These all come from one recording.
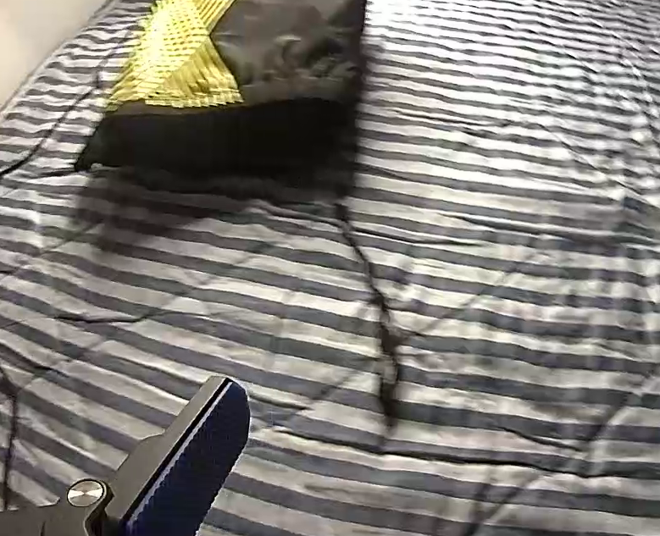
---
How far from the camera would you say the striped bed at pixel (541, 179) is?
about 40.3 cm
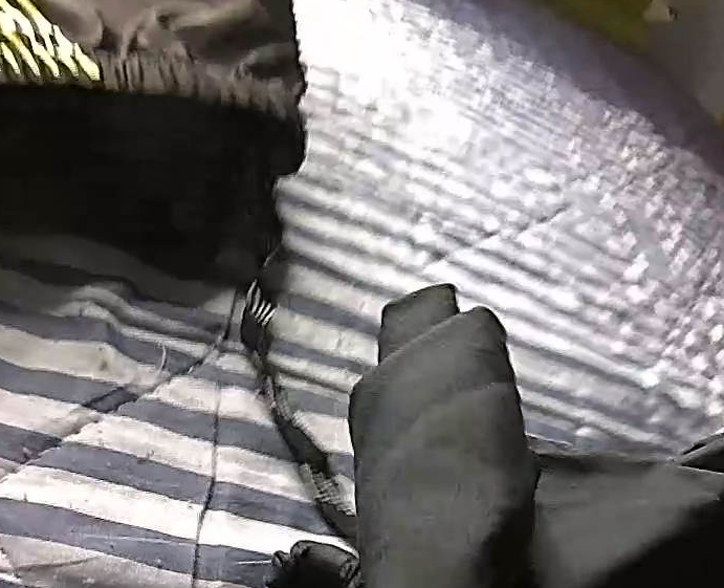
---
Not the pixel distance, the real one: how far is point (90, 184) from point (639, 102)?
about 93.3 cm
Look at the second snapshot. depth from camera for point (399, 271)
about 28.3 cm
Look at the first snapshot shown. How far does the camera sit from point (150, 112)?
about 41.2 cm
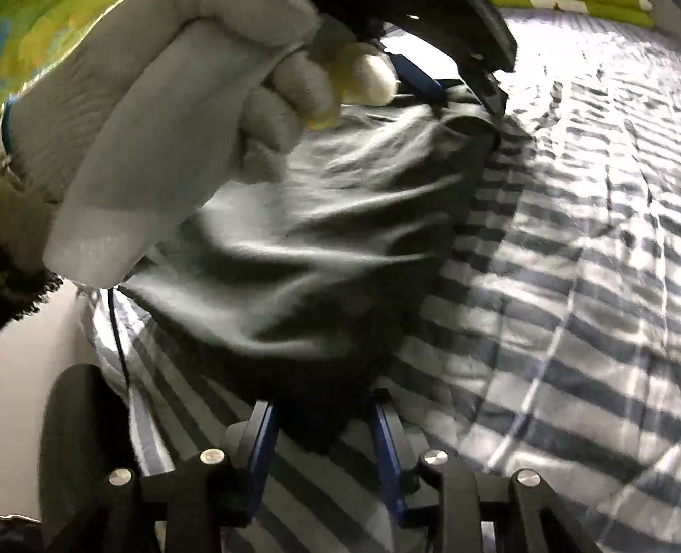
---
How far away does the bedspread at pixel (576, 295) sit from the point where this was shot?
about 11.5 cm
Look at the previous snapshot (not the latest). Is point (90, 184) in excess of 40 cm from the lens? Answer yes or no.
no
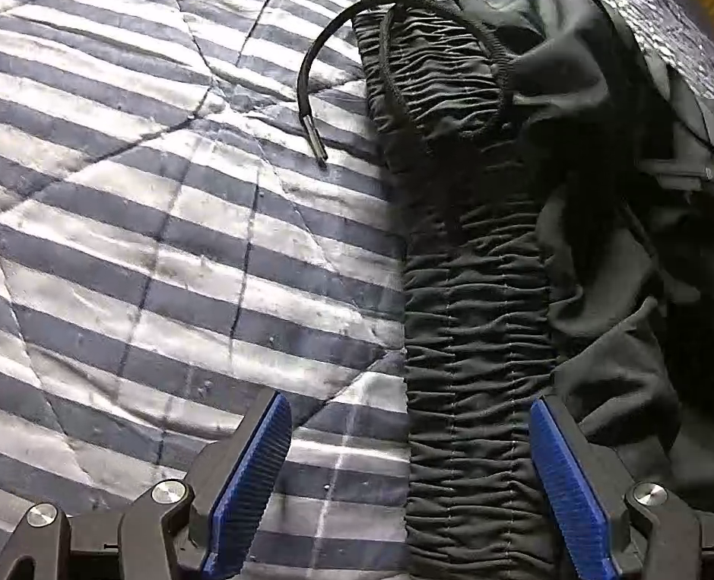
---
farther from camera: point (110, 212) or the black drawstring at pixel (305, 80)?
the black drawstring at pixel (305, 80)
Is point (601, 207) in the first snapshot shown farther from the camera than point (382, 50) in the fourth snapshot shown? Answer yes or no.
yes
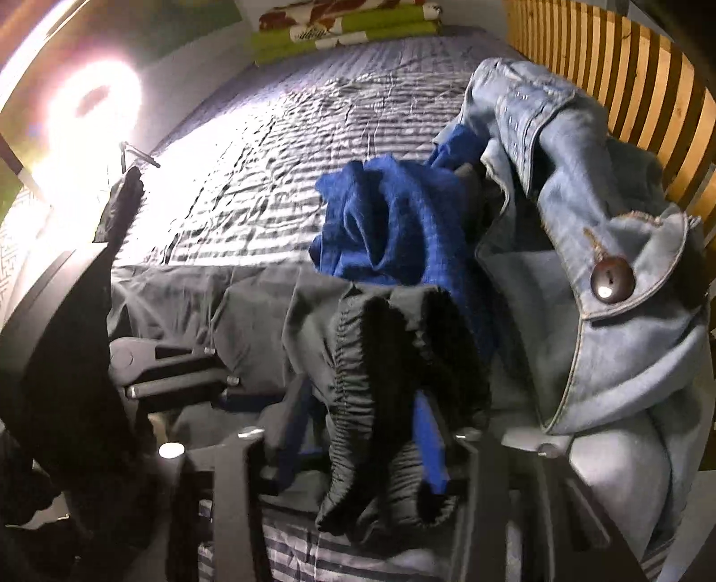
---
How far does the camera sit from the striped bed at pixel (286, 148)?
about 36.9 cm
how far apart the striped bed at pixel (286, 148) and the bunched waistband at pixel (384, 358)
about 40.2 cm
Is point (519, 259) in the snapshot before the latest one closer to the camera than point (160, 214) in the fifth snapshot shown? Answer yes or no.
yes
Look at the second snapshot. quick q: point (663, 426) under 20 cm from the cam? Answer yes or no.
no
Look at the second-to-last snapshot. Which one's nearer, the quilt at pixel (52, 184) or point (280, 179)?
the quilt at pixel (52, 184)
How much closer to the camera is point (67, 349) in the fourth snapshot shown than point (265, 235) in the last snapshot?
15.3 cm
